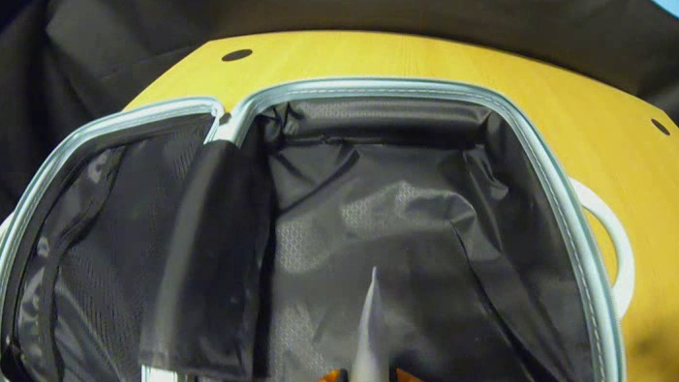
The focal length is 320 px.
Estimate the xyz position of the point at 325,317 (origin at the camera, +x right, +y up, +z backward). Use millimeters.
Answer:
(-10, -88, -176)

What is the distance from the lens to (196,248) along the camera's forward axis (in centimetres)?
15.0

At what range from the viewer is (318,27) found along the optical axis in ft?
1.719

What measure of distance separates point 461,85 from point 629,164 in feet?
1.062

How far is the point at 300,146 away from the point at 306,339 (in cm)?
17.2

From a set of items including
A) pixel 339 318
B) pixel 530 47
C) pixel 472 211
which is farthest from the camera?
pixel 530 47

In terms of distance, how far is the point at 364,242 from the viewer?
0.688 feet

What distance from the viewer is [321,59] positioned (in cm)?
43.6

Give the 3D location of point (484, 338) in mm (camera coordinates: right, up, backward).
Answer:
(90, -102, -156)

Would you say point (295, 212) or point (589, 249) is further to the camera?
point (295, 212)

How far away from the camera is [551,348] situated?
0.126 m

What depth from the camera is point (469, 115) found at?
0.230 metres

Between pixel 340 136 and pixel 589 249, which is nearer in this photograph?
pixel 589 249

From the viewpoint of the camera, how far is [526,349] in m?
0.138

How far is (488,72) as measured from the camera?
42.4 cm

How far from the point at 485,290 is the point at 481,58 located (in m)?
0.469

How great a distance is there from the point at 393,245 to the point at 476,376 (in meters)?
0.114
